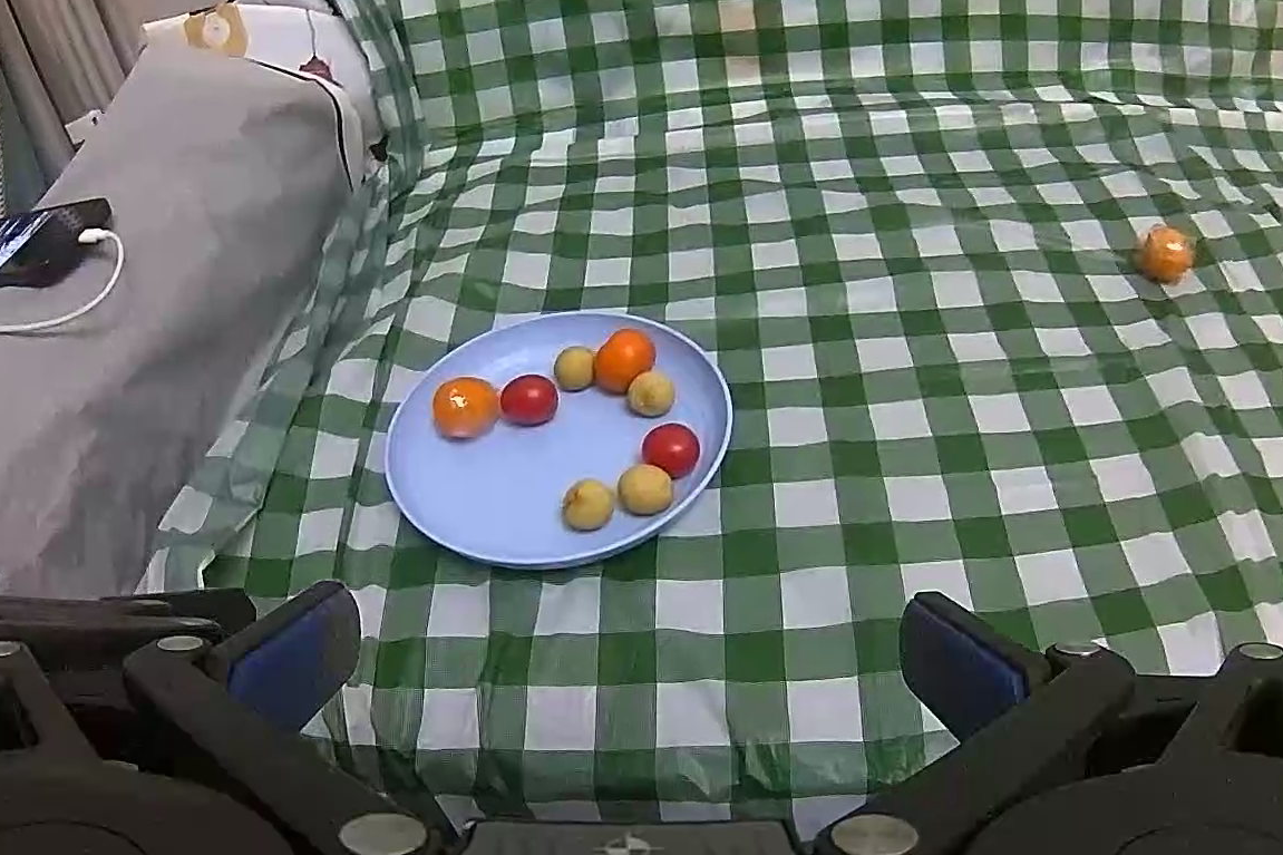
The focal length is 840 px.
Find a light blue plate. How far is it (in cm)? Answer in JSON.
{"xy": [485, 498], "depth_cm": 45.5}
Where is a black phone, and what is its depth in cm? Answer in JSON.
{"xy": [33, 246], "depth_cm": 42.2}
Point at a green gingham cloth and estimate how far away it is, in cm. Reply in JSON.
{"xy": [819, 26], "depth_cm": 72.1}
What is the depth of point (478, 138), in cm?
78.6
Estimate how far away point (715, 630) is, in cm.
38.0
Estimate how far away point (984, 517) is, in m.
0.40
